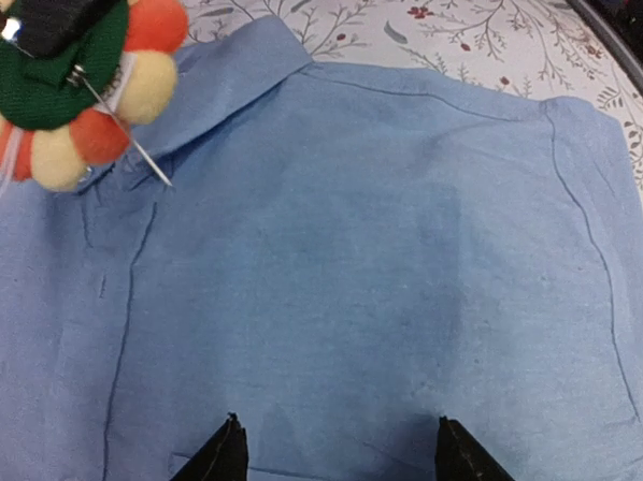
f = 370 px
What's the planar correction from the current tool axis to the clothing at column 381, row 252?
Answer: 0.014 meters right; 0.032 meters up.
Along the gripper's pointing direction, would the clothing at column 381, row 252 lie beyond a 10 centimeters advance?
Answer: No.
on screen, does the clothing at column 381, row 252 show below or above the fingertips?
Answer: Above.
